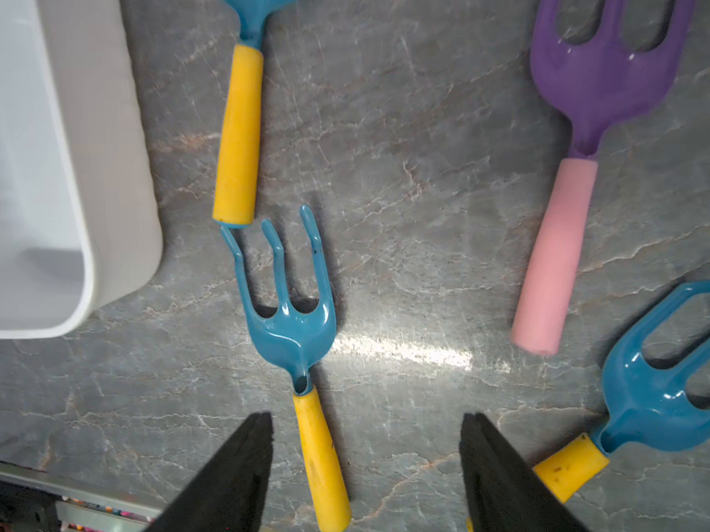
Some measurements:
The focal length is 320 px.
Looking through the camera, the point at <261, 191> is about 0.217 m away.
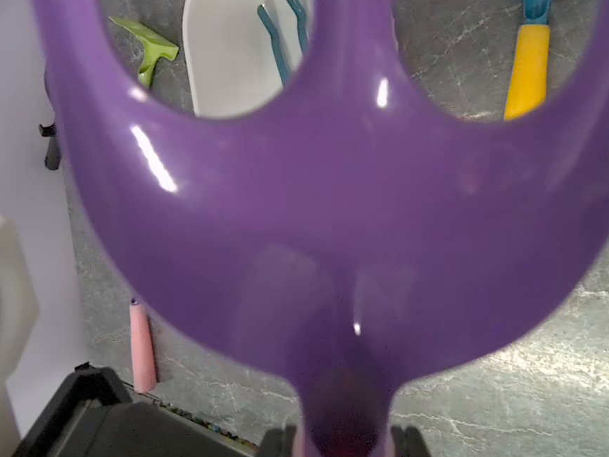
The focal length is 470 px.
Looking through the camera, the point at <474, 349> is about 0.093 m away.
